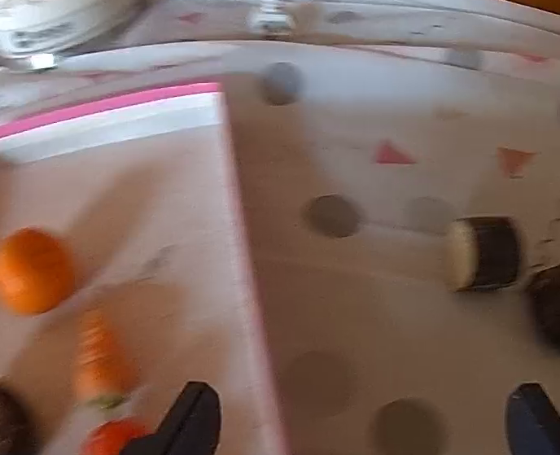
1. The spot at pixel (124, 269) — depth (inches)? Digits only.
9.5
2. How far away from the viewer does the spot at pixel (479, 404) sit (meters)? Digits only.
0.191
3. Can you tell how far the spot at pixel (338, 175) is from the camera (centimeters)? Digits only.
28.4
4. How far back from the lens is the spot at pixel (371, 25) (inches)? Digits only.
16.1
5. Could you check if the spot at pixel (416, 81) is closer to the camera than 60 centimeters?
Yep.
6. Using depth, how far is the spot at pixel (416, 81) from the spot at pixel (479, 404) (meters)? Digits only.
0.228
